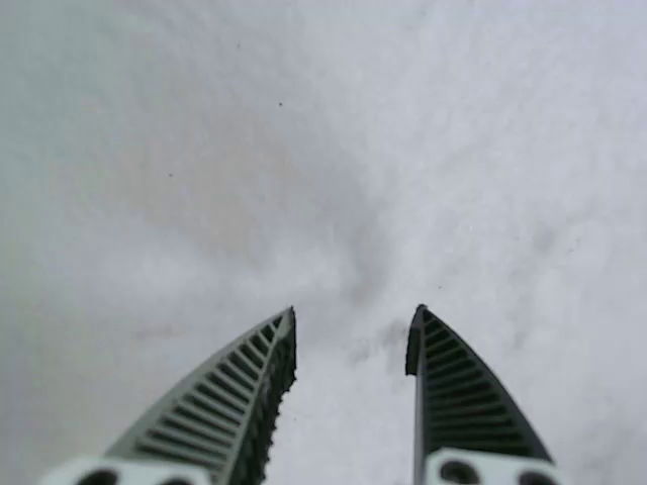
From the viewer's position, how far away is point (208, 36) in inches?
4.79

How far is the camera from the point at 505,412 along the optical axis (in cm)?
8.4

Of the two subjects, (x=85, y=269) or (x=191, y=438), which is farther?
(x=85, y=269)

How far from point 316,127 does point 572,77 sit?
7.1cm

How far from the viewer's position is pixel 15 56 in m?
0.122

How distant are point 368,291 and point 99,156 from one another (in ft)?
0.282

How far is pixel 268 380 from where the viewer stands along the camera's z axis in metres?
0.097

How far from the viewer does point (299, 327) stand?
13.9cm

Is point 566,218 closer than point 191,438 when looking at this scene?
No

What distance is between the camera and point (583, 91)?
12.6 centimetres

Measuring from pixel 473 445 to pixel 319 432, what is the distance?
0.256 feet

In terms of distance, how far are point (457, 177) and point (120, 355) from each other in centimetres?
11.4

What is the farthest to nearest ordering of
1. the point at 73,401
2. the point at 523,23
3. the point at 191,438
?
the point at 73,401 → the point at 523,23 → the point at 191,438

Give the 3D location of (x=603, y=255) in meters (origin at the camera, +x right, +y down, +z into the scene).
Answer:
(0.083, 0.004, 0.136)

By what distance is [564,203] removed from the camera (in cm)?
13.2

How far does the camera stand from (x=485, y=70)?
12.4cm

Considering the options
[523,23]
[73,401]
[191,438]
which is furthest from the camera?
[73,401]

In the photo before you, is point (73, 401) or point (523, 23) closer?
point (523, 23)

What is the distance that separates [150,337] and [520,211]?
11.6 centimetres

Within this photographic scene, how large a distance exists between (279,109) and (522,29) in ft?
0.224

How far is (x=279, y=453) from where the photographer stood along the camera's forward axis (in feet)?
0.487

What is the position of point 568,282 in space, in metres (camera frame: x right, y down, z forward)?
(0.074, 0.012, 0.137)

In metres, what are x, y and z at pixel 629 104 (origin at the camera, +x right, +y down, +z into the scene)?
(0.085, -0.038, 0.127)
